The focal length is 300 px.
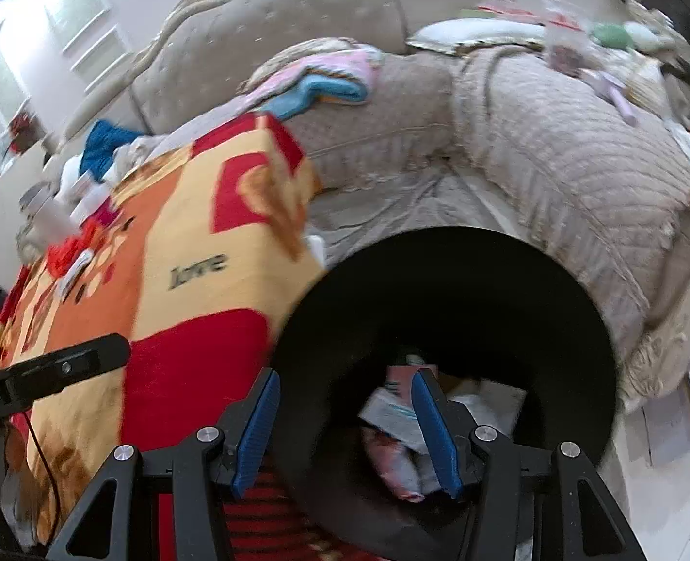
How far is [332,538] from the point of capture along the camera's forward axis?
121mm

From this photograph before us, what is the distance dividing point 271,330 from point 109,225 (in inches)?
16.31

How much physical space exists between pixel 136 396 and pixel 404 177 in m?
1.069

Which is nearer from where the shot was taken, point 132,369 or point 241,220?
point 132,369

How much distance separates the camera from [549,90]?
48.5 centimetres

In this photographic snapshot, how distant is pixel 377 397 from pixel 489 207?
0.809 metres

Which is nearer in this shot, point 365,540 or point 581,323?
point 365,540

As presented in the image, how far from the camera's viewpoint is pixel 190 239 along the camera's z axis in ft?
0.802

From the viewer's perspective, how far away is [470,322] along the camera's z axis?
0.230 meters

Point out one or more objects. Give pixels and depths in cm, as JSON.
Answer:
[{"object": "big beige sofa", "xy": [556, 159], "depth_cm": 48.3}, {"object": "round black bin", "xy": [460, 295], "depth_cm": 21.7}]

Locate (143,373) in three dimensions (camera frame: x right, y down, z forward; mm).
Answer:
(-137, 61, 162)

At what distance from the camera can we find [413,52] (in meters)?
1.189

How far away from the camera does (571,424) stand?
0.130 meters

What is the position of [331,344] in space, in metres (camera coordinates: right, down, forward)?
(-0.010, 0.047, 0.216)

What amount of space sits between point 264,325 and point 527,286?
0.585 feet

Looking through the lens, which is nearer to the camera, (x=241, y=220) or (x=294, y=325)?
(x=294, y=325)

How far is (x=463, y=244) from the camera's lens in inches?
7.65

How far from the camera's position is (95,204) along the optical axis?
0.349 metres
